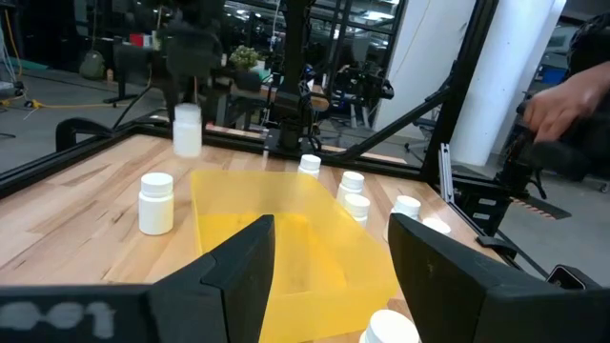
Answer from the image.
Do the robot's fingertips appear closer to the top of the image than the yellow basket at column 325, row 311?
Yes
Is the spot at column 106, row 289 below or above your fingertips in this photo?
Below
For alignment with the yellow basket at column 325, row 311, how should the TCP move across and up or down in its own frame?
0.5 cm right and 14.7 cm down
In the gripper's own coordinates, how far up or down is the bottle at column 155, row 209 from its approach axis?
10.9 cm down
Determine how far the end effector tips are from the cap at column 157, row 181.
31.9 cm
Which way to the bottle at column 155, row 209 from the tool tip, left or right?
Left
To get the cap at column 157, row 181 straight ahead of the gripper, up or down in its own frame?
Down
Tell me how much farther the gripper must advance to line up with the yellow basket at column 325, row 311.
11.4 cm
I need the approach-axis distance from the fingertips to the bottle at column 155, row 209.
23.5 cm
